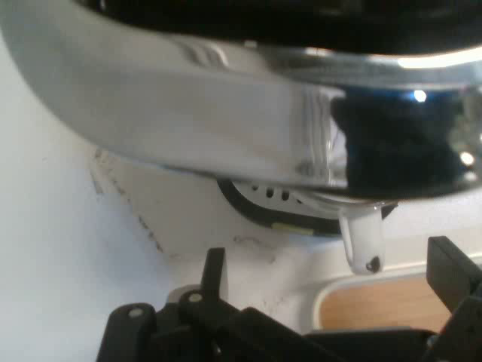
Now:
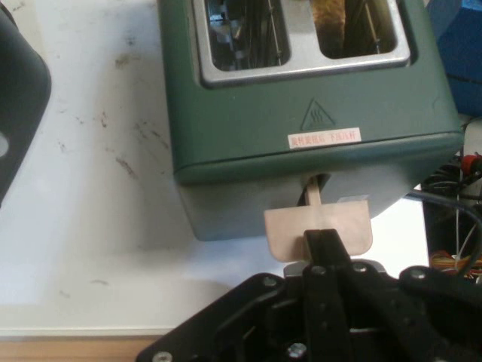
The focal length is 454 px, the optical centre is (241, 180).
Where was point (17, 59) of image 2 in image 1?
out of view
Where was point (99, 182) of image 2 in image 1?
out of view
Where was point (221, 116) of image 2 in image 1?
out of view
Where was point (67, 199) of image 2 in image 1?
out of view
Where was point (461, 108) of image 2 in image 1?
out of view
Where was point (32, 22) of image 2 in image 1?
out of view
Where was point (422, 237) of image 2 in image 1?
out of view
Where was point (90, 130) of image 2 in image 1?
out of view
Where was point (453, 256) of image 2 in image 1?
out of view
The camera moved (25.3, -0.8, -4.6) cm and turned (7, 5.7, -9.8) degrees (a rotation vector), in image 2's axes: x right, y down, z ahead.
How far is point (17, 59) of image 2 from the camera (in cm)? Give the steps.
Same point in image 1: out of view, so can't triangulate
Depth by eye ~ 31.4 cm
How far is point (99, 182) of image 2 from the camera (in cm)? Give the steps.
Same point in image 1: out of view, so can't triangulate
Depth by eye ~ 34.1 cm
